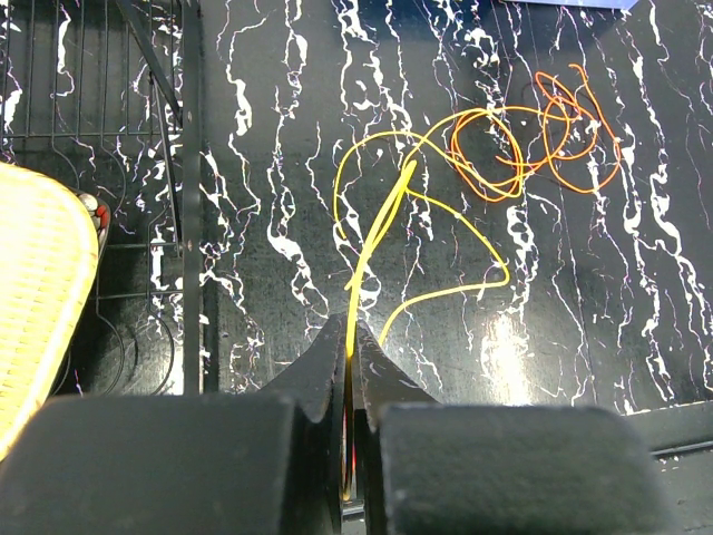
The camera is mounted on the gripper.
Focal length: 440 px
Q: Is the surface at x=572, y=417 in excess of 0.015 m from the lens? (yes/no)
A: yes
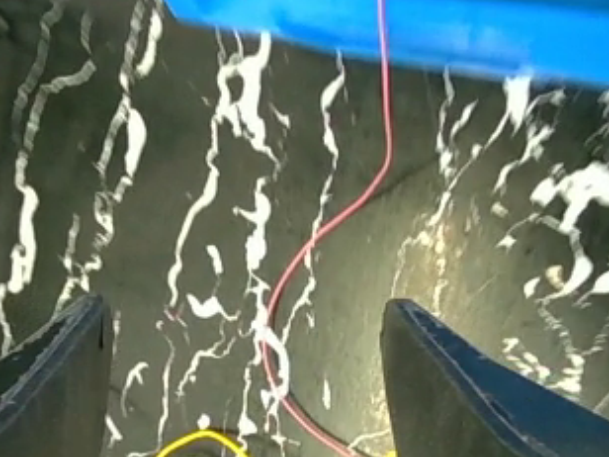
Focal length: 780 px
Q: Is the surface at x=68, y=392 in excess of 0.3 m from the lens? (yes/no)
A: no
